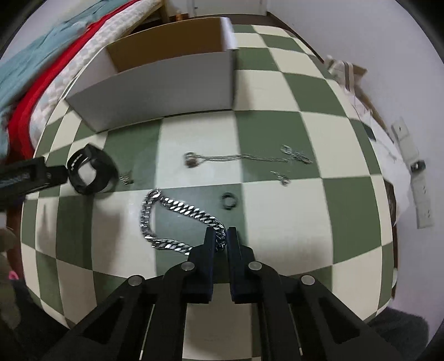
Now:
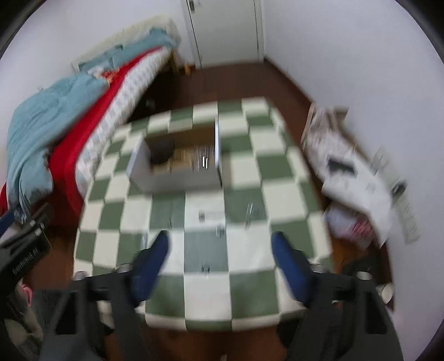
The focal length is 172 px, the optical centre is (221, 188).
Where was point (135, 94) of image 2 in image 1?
[115, 33]
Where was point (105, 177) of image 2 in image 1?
[57, 120]
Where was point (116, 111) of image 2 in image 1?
[89, 50]
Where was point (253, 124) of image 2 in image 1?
[272, 43]
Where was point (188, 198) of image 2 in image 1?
[167, 128]
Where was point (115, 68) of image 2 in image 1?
[98, 19]
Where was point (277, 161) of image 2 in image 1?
[317, 84]
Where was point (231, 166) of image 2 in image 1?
[247, 83]
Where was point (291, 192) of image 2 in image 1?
[345, 133]
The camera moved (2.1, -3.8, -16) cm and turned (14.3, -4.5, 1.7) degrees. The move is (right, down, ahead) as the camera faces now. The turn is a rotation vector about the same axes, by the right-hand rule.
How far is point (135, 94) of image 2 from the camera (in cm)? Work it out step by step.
Match in image 1: (115, 33)
Lens distortion: too large to triangulate
Depth ~ 75.3 cm
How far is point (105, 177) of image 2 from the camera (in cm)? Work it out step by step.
Match in image 1: (57, 120)
Lens distortion: too large to triangulate
Depth ~ 40.5 cm
